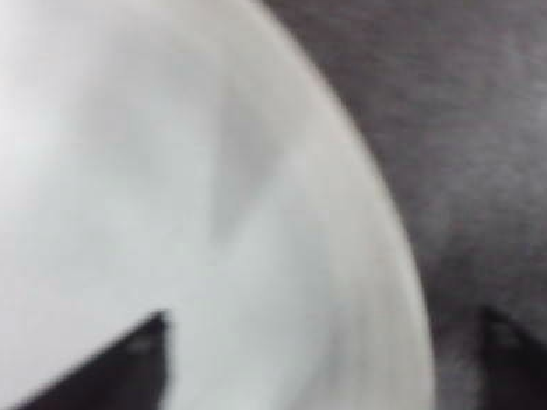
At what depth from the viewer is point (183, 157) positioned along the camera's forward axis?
13.6 centimetres

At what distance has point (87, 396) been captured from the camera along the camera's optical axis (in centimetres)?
9.3

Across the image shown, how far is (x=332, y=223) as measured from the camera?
0.13 meters

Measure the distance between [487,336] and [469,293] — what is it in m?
0.02

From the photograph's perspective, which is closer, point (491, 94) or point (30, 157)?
point (491, 94)

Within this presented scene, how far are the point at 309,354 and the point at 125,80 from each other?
0.07m

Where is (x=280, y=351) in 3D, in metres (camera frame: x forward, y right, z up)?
(0.142, 0.002, -0.032)

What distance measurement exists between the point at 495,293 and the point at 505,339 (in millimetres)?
18

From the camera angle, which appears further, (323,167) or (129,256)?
(129,256)

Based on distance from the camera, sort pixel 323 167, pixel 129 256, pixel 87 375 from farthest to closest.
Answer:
1. pixel 129 256
2. pixel 323 167
3. pixel 87 375

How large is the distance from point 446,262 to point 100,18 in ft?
0.28

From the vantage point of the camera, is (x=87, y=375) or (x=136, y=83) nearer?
(x=87, y=375)

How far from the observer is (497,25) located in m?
0.11

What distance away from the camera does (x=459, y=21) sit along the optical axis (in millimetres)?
112

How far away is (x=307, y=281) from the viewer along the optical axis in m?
0.13

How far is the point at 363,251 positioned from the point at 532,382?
0.04m

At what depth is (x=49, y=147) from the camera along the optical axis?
0.15 metres

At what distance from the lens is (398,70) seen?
118 millimetres

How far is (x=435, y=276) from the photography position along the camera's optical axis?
128 millimetres

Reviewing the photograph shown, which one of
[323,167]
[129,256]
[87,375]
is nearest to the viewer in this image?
[87,375]

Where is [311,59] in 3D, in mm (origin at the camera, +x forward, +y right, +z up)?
(122, 7, 28)

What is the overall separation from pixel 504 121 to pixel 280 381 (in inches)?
2.94

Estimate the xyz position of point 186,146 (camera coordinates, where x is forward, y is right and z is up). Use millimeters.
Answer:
(135, -18, 12)
